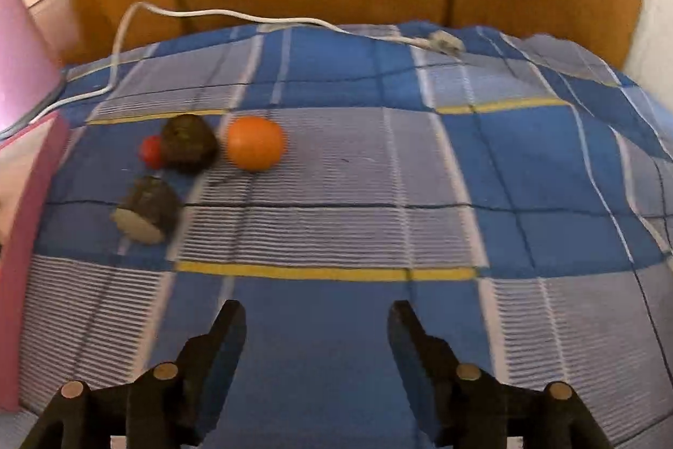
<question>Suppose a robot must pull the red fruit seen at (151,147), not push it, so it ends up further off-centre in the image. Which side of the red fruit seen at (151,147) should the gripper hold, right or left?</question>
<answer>Left.</answer>
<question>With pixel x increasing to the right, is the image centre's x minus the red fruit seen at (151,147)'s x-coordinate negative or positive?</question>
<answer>Positive.</answer>
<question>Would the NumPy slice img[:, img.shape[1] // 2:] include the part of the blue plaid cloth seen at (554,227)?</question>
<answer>Yes.</answer>
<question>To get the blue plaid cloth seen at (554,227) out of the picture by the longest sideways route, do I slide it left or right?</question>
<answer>Left.</answer>
